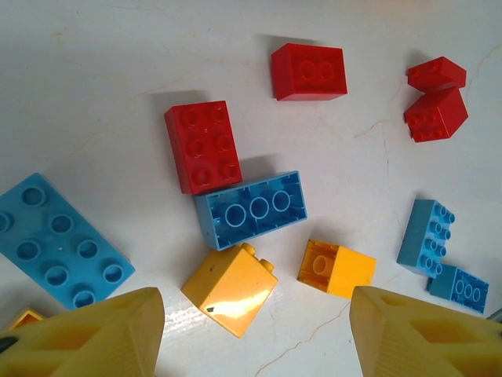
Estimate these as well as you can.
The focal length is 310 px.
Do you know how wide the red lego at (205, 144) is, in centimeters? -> Just about 3.4 centimeters.
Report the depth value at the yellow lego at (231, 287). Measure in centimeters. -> 16.3 centimeters from the camera.
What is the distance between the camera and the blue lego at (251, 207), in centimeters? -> 17.9 centimeters from the camera.
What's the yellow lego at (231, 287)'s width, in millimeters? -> Something like 42 millimeters.
